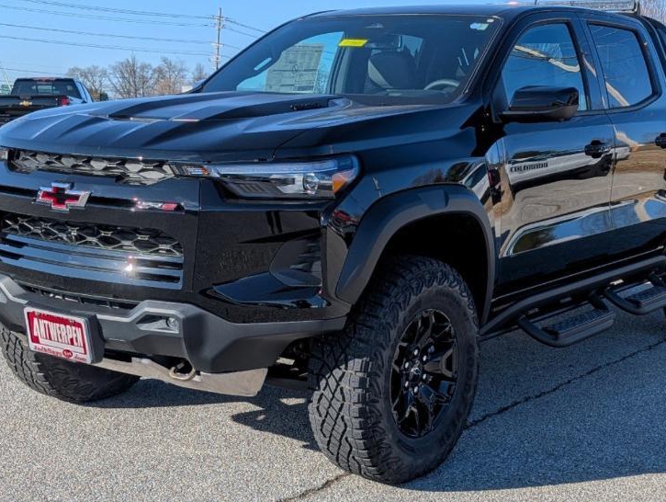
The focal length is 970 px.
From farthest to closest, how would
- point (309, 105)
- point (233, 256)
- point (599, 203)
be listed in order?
point (599, 203) → point (309, 105) → point (233, 256)

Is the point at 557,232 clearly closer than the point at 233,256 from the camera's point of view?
No

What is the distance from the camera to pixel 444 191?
12.0 feet

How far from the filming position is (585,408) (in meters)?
4.59

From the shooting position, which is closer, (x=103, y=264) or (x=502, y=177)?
(x=103, y=264)

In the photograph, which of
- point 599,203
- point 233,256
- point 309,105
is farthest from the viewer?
point 599,203

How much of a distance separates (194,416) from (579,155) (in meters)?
2.13

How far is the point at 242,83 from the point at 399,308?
1844 mm

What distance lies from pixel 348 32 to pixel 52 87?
19.2 meters

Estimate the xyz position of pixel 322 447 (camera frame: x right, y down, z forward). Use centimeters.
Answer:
(-4, 72, 359)

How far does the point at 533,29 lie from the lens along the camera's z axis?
176 inches

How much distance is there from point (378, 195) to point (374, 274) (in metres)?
0.33

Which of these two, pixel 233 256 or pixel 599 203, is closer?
pixel 233 256

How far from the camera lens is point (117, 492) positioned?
3.52m

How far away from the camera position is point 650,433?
4262 mm

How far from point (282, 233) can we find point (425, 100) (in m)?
1.17

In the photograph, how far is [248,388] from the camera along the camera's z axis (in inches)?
135

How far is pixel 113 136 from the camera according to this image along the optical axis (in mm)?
3413

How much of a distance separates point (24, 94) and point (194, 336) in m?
20.9

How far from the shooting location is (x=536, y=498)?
3.56 metres

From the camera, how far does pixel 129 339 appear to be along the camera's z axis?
3332 millimetres

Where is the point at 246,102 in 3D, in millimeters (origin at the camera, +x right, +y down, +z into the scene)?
(-351, -604, 3951)

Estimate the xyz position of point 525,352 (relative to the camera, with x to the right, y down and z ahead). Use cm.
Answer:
(112, 59, 563)
